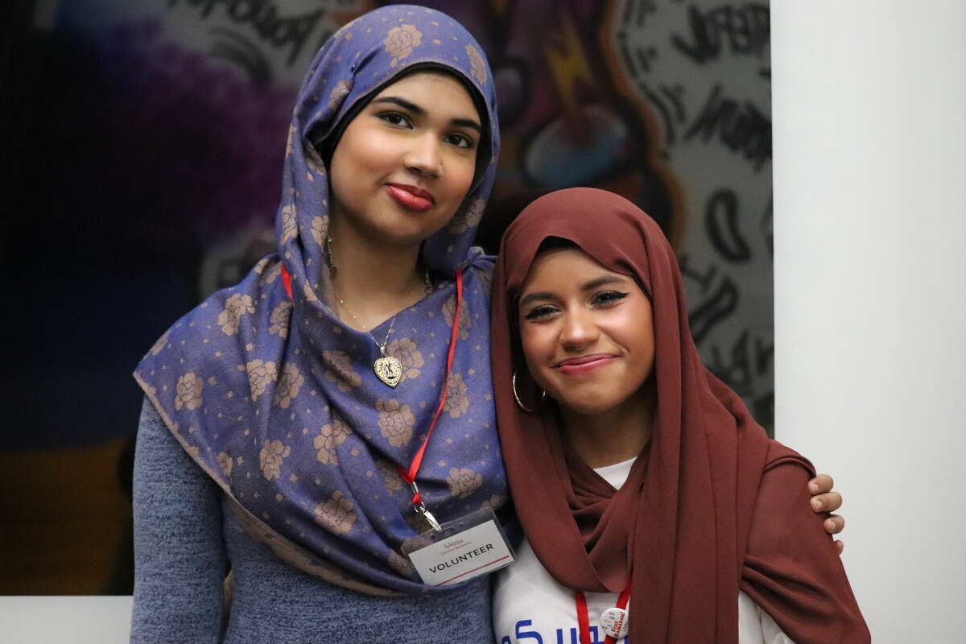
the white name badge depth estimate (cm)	113
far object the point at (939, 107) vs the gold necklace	point at (939, 107)
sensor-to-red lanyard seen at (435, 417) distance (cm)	115
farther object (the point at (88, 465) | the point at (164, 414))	point at (88, 465)
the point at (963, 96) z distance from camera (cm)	153
